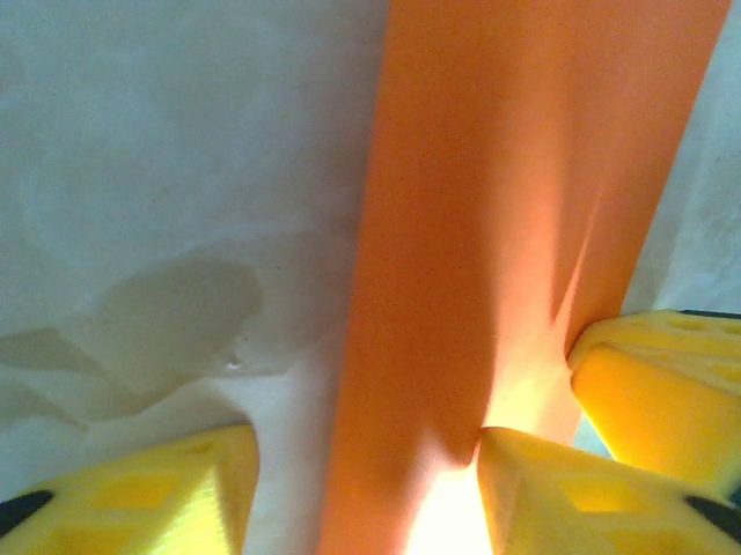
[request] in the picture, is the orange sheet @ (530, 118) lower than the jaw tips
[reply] No.
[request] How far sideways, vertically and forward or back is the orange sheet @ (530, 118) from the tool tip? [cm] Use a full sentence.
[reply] To bring the fingertips to the orange sheet, the gripper must move 3 cm right, 6 cm up and 2 cm forward.
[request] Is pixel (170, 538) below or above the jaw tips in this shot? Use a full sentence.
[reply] Pixel (170, 538) appears below the jaw tips in the shot.
